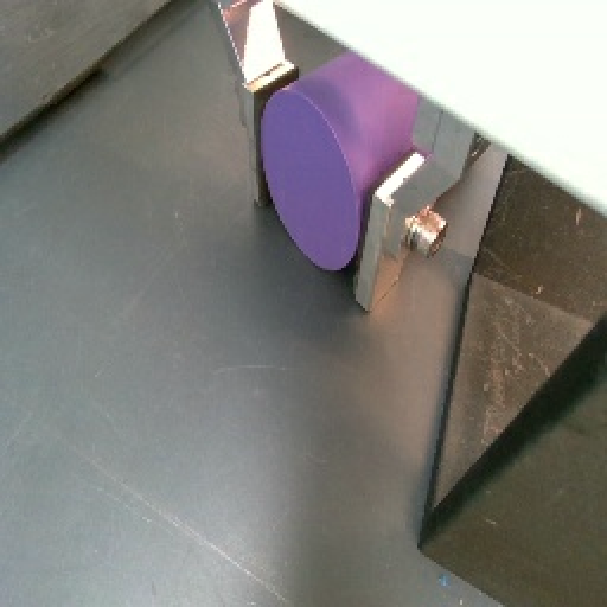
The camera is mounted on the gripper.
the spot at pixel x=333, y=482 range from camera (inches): 4.3
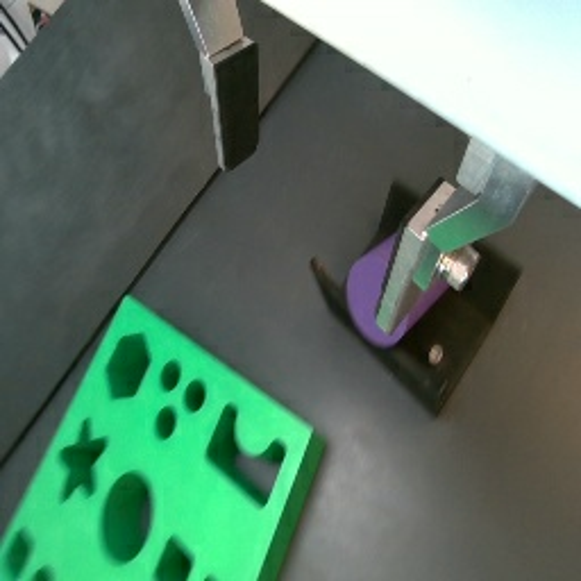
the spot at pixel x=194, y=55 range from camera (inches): 16.6
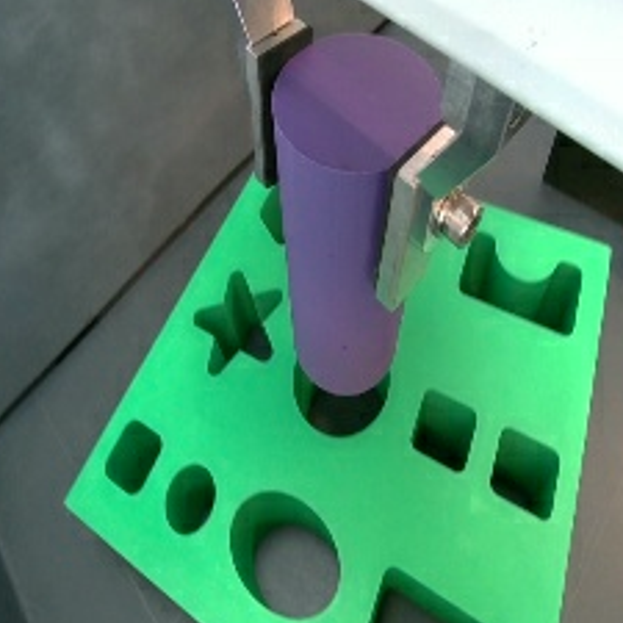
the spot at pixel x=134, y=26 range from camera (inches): 13.5
